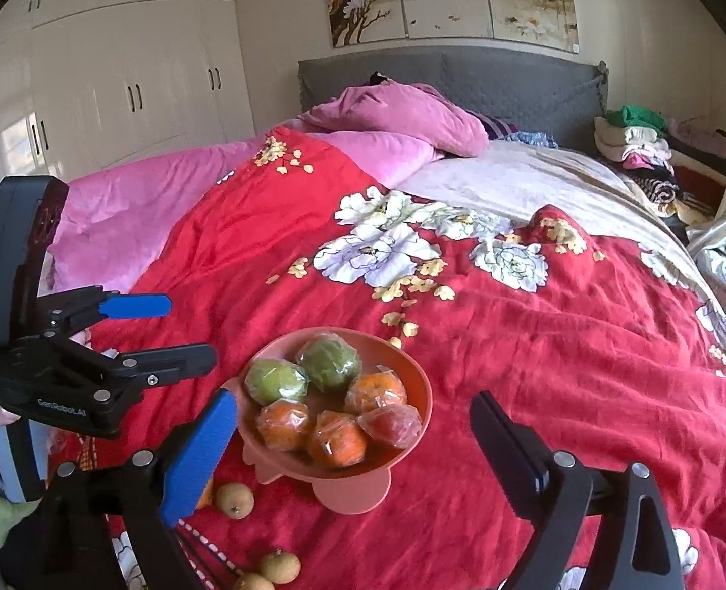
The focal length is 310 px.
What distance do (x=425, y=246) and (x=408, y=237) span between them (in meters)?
0.032

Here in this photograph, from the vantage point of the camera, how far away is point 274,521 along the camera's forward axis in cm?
15.3

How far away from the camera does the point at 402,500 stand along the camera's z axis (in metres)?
0.154

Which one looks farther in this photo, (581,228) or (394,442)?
(581,228)

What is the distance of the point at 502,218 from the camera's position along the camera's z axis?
0.503 meters

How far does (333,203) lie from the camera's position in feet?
1.690

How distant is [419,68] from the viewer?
1.578 meters

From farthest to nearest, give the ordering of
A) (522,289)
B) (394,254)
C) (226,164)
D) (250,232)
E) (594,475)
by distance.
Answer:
(226,164)
(250,232)
(394,254)
(522,289)
(594,475)

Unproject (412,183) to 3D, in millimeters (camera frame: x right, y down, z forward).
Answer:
(119, -267, 705)

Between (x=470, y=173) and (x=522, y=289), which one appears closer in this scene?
(x=522, y=289)

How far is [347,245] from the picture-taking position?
0.424m

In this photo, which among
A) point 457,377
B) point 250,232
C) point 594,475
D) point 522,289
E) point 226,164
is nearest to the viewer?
point 594,475

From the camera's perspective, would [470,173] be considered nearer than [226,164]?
No

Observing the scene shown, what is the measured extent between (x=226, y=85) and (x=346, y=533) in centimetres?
304.2

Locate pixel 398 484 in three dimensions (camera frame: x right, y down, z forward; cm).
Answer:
(2.3, 11.6, 16.4)

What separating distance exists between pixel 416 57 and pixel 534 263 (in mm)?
1920

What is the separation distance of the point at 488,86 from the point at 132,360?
81.56 inches

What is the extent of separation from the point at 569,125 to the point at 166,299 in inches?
81.42

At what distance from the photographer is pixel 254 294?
0.342m

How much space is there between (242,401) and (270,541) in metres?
0.112

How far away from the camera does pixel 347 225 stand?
0.494 metres

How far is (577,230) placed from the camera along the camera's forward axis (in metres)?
0.381

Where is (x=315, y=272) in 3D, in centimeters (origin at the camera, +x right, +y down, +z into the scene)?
(-5.7, -2.8, 37.3)
